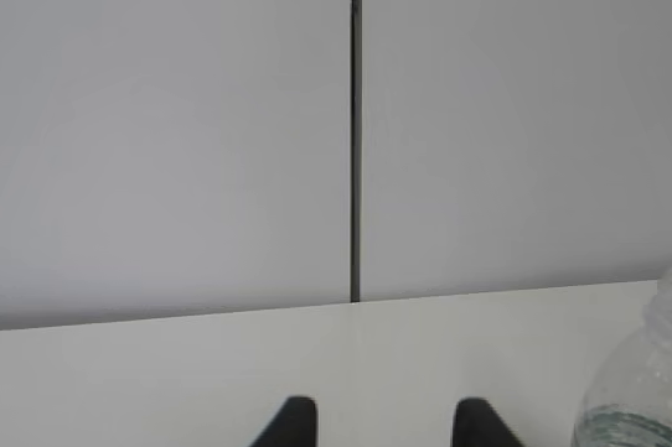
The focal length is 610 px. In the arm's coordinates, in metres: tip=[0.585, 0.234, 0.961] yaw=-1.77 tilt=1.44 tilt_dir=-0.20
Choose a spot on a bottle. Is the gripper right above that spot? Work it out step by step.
Bottle: pixel (654, 432)
Going straight down, the gripper lands: below the picture
Error right in the picture: about 0.103 m
Error up in the picture: about 0.089 m
Picture right, in the arm's axes = (cos(yaw), sin(yaw)) = (cos(-1.77), sin(-1.77)) = (-0.198, -0.980)
Picture up, in the arm's axes = (-sin(yaw), cos(yaw)) = (0.980, -0.198)
Move = error right * picture right + error up * picture up = 0.103 * (-0.198, -0.980) + 0.089 * (0.980, -0.198) = (0.067, -0.119) m
Goal = tip + move = (0.585, 0.234) + (0.067, -0.119) = (0.652, 0.115) m
Distance to move = sqrt(0.067^2 + (-0.119)^2) = 0.137 m
Lined up (within 0.02 m)? 0.137 >= 0.02, so no
